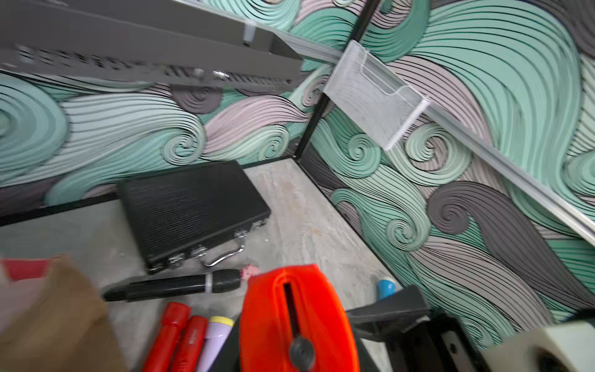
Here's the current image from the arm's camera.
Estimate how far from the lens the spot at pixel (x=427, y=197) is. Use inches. 24.8
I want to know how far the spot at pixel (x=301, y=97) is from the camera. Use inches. 28.1
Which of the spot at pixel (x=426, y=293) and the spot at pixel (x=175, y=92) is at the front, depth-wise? spot at pixel (x=175, y=92)
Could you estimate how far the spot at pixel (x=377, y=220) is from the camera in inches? 29.9
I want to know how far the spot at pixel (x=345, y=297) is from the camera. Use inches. 22.1
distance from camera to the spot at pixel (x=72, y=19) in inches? 7.6
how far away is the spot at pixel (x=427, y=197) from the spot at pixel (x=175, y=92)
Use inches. 28.3
